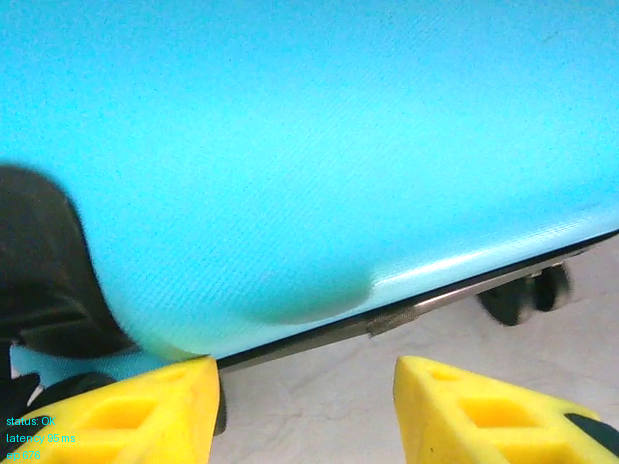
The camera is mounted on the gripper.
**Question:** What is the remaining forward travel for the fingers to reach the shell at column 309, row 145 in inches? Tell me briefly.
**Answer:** 0.7 inches or so.

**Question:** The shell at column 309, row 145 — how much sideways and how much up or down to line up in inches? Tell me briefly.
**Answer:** You'd go 0.0 inches to the right and 2.1 inches up.

